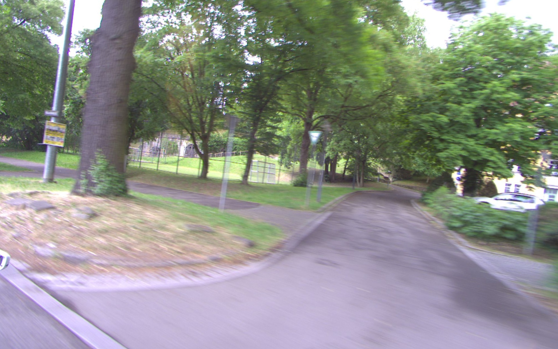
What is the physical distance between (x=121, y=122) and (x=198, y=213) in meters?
2.59

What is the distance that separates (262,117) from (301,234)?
36.4ft

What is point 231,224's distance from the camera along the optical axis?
22.5ft

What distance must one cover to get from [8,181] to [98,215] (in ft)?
27.8

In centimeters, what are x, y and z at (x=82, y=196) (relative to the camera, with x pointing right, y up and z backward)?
(-417, -44, -613)

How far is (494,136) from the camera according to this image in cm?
1812

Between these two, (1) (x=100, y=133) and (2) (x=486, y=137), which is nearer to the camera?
(1) (x=100, y=133)

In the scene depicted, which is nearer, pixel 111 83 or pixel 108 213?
pixel 108 213

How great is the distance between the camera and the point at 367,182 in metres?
42.4

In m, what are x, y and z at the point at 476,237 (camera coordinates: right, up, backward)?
(6.37, -1.97, -9.22)

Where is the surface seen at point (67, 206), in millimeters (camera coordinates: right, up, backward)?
(-4044, -580, -5521)

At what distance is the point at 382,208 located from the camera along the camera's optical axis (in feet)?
50.5

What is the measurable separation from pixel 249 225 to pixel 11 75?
16603mm

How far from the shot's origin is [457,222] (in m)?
10.2

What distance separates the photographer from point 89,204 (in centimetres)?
576

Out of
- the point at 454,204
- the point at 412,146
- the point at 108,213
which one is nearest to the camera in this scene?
the point at 108,213

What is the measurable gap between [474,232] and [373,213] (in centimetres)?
404

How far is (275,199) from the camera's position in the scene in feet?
41.6

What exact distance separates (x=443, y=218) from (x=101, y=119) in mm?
12243

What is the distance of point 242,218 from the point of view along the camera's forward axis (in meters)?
8.48

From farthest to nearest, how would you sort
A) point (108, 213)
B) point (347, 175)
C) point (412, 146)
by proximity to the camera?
point (347, 175) → point (412, 146) → point (108, 213)

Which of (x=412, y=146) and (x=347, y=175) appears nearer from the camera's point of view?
(x=412, y=146)

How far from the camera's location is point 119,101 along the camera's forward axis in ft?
20.5
